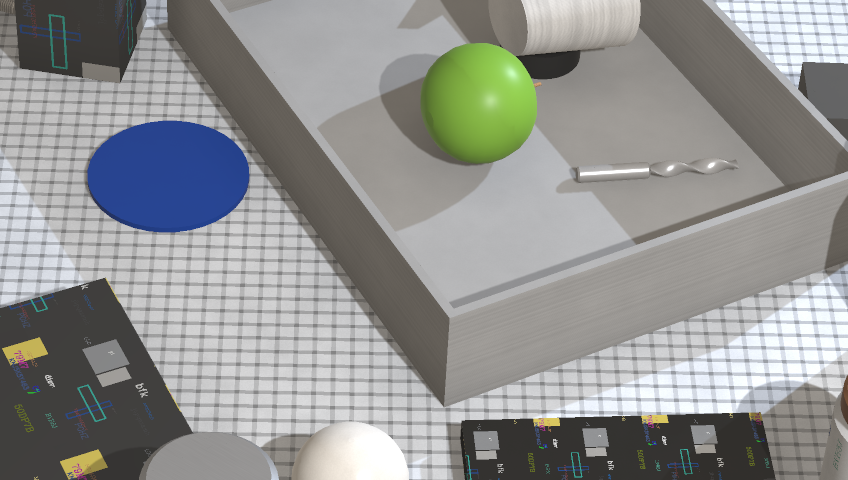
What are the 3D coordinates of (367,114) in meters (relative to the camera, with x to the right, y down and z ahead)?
(-0.038, -0.084, 1.838)

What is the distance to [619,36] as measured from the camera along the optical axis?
6.031ft

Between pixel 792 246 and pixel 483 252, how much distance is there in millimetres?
194

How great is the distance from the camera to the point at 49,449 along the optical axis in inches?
61.02

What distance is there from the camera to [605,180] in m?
1.794

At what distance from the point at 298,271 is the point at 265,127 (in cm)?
10.9

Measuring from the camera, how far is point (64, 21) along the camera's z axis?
1827mm

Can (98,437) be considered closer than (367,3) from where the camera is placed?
Yes

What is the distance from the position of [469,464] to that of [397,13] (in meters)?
0.436

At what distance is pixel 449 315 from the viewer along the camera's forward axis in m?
1.598

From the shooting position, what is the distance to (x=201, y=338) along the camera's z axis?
1.682 meters

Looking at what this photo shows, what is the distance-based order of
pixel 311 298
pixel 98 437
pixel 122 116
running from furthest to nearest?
1. pixel 122 116
2. pixel 311 298
3. pixel 98 437

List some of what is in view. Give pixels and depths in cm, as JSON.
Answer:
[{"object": "coaster", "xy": [168, 176], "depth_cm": 178.3}]

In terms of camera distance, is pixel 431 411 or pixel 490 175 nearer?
pixel 431 411

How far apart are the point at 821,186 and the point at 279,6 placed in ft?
1.416

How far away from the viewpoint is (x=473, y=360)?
1.633 m

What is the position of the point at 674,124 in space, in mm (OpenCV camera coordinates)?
(167, -77, 1843)

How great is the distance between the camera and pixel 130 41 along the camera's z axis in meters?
1.866
